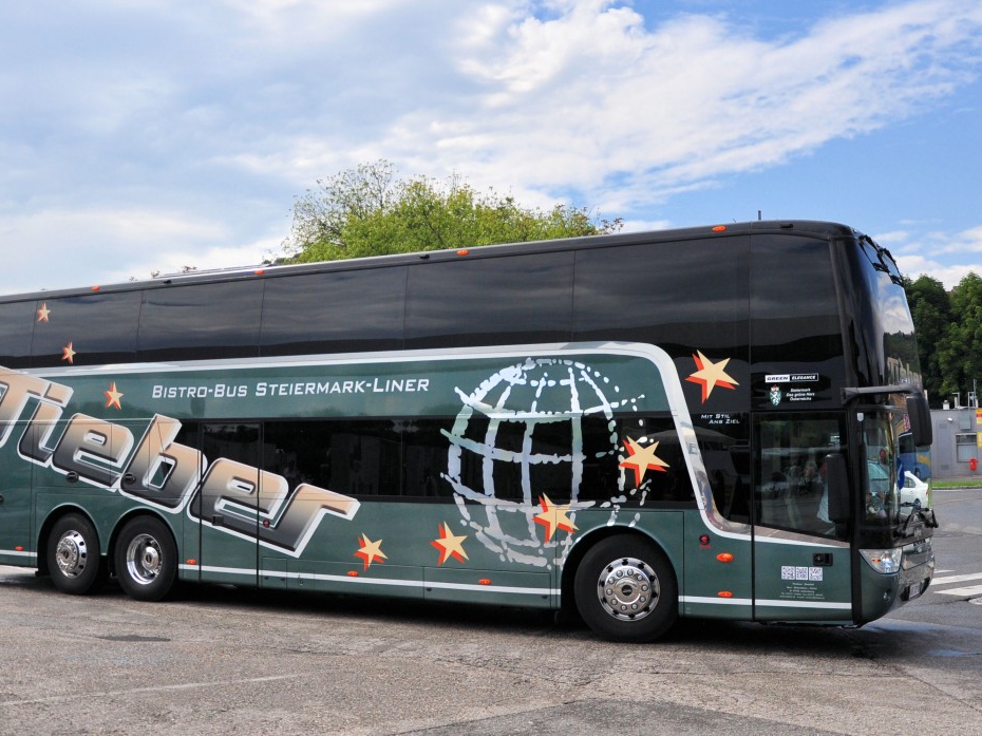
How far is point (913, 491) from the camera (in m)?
11.227
